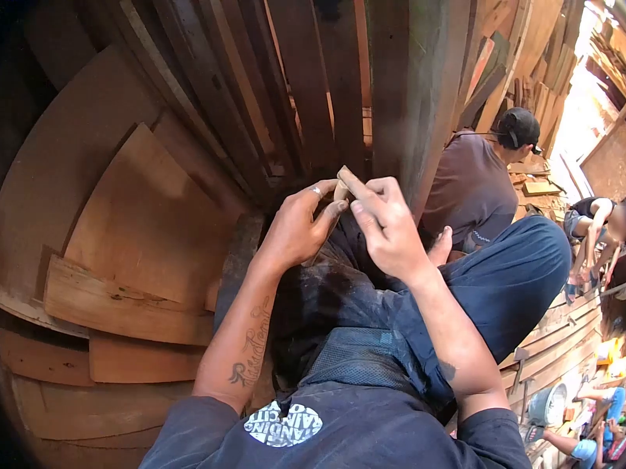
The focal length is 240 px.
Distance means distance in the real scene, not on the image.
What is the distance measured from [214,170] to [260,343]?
0.603 meters

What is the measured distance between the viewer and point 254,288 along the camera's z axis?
28.6 centimetres

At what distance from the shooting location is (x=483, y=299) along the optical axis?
27.8cm

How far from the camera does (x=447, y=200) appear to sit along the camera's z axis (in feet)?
2.572

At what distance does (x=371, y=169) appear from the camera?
1047 millimetres

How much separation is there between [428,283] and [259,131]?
84.5 cm

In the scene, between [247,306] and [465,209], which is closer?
[247,306]

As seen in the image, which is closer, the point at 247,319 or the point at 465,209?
the point at 247,319

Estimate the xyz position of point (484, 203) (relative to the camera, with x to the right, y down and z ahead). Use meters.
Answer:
(0.610, -0.111, 0.695)

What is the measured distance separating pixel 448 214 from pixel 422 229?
0.132m

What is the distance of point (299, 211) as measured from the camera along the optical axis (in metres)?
0.302

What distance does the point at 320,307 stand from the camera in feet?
1.524

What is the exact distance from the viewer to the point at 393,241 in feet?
0.937

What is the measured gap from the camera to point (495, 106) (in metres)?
1.184

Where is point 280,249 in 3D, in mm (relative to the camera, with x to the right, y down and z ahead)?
(-41, 19, 296)

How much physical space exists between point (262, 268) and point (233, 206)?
61.4cm

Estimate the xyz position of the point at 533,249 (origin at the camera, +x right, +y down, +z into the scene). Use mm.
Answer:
(289, 22, 217)

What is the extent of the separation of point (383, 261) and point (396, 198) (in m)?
0.085

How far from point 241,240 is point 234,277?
0.074 metres

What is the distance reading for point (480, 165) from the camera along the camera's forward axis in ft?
2.251

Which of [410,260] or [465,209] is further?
[465,209]
